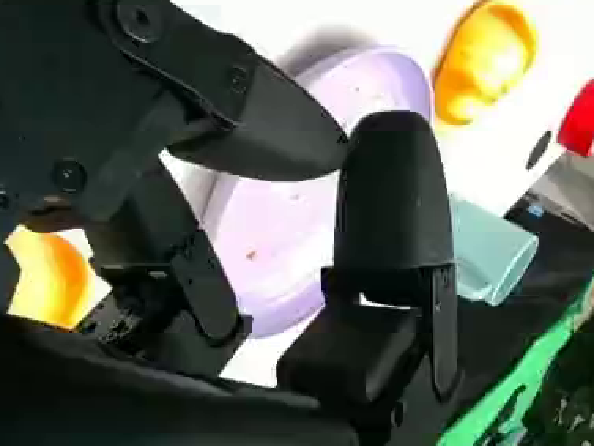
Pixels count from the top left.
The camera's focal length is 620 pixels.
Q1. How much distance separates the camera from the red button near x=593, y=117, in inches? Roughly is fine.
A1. 29 inches, roughly.

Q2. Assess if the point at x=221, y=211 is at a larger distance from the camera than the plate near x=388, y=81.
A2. no

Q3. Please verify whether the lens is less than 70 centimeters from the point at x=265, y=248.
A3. yes

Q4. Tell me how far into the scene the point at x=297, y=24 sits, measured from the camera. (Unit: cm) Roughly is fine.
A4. Its depth is about 30 centimeters.

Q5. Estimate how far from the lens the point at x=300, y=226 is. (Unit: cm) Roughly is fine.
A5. Around 39 centimeters.

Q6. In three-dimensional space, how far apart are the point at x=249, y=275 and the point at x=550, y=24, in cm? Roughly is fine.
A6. About 38 centimeters.

